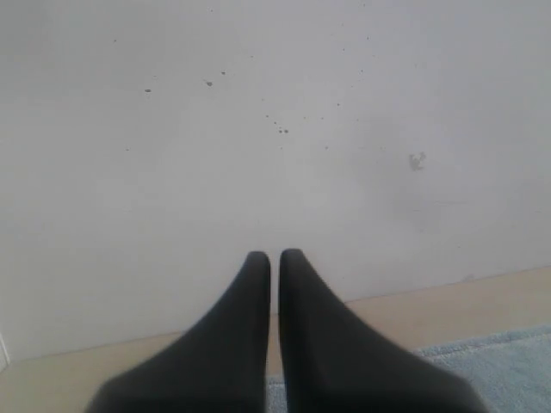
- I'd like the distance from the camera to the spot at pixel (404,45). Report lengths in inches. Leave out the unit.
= 25.7
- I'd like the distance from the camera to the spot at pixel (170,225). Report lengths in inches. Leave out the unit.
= 27.5
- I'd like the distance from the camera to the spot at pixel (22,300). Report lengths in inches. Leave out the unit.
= 27.9
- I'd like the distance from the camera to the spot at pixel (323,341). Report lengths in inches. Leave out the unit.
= 2.8
